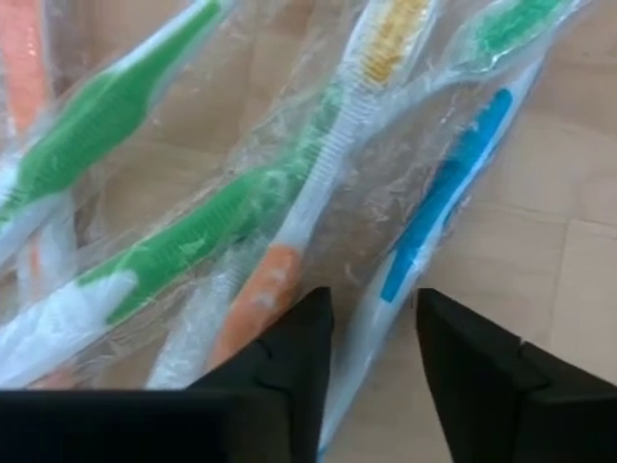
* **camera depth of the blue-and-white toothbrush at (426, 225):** 10 centimeters.
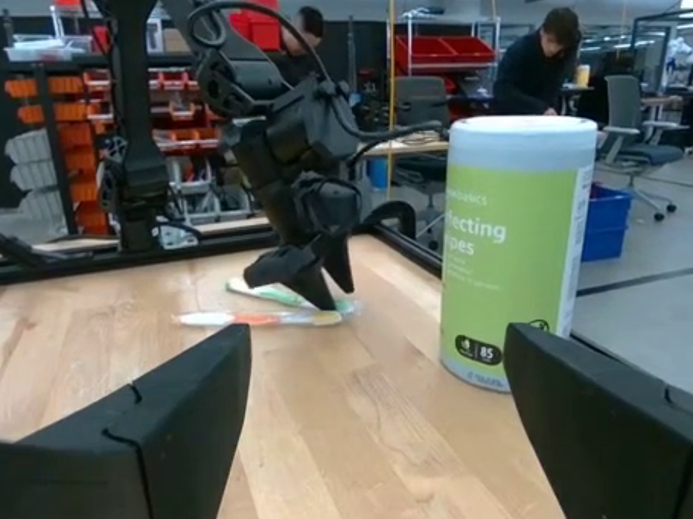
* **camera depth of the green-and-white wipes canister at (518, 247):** 36 centimeters.
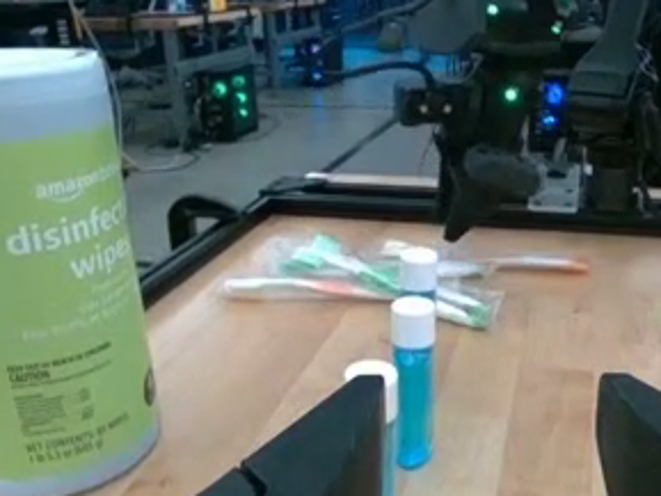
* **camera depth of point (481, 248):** 72 centimeters.
